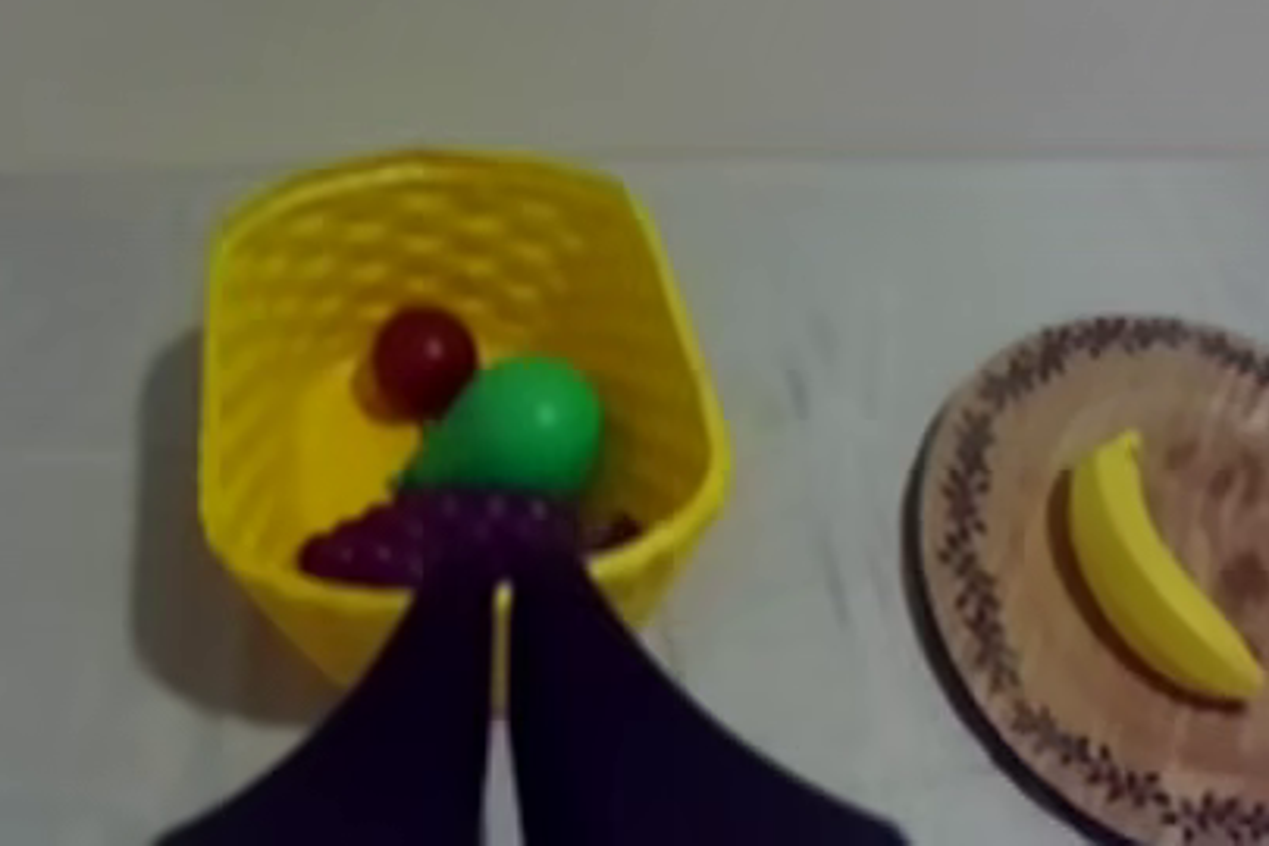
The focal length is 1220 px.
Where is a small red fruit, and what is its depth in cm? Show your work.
Position in the image: (424, 355)
Endpoints: (383, 398), (460, 321)
Apparent span = √((460 - 383)² + (398 - 321)²) = 109 px
Real span ≈ 5.0 cm
Depth = focal length × real span / apparent span = 1220 × 5.0 / 109 = 56.0 cm
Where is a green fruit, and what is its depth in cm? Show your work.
Position in the image: (512, 440)
Endpoints: (444, 419), (600, 429)
Apparent span = √((600 - 444)² + (429 - 419)²) = 156 px
Real span ≈ 6.5 cm
Depth = focal length × real span / apparent span = 1220 × 6.5 / 156 = 50.8 cm
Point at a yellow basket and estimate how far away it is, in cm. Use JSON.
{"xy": [506, 239], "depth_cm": 57.0}
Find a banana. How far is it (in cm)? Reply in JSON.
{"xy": [1164, 615], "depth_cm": 42.9}
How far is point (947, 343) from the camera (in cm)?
59.4
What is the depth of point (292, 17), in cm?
67.4
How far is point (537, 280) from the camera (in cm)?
57.2
